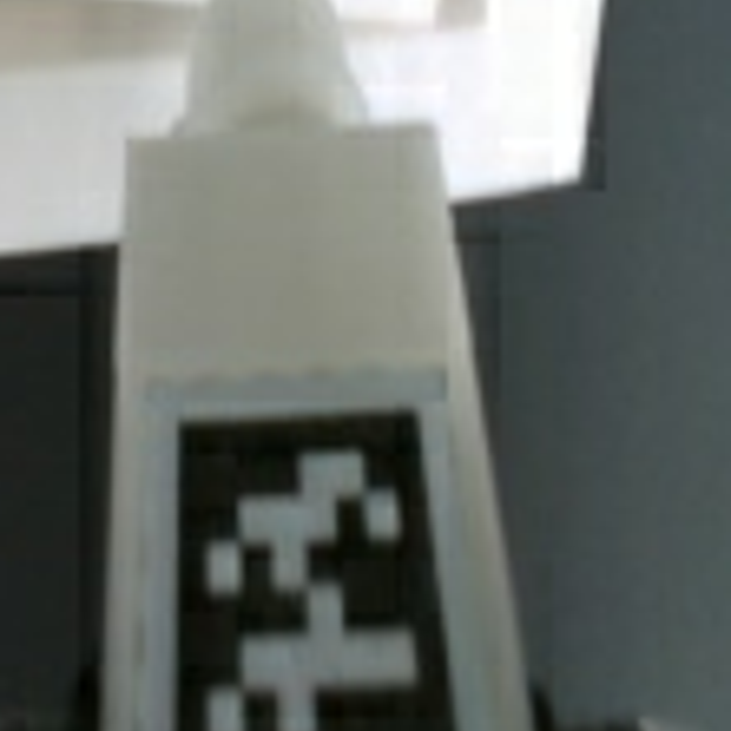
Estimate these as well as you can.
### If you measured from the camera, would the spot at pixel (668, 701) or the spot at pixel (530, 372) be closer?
the spot at pixel (530, 372)

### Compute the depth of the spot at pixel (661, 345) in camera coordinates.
250 millimetres

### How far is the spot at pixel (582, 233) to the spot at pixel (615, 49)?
26 millimetres

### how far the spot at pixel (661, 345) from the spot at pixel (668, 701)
70 millimetres

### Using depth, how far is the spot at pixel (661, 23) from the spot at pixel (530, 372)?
53 millimetres

